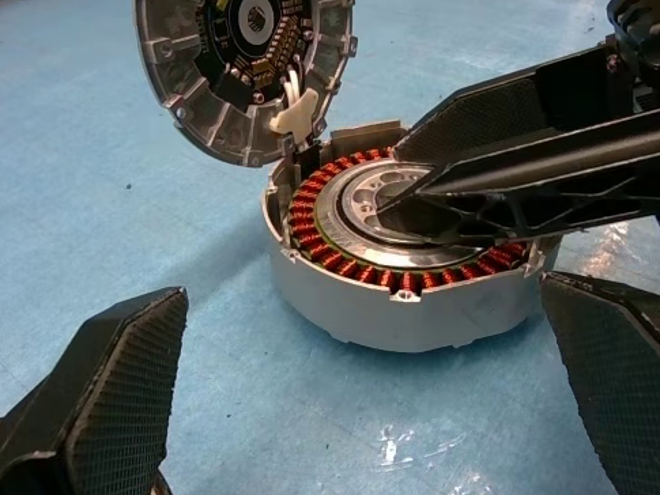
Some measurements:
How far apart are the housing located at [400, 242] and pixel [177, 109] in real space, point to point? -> In the real scene, the housing located at [400, 242] and pixel [177, 109] are separated by 7.4 cm, point to point.
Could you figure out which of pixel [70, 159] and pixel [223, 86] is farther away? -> Ranking pixel [70, 159] and pixel [223, 86] by depth, the farther comes out as pixel [70, 159].
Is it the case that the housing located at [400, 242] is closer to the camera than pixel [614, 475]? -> No.
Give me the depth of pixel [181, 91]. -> The z-distance from the camera to pixel [181, 91] is 14.8 cm.
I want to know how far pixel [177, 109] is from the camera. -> The depth of pixel [177, 109] is 14.6 cm.
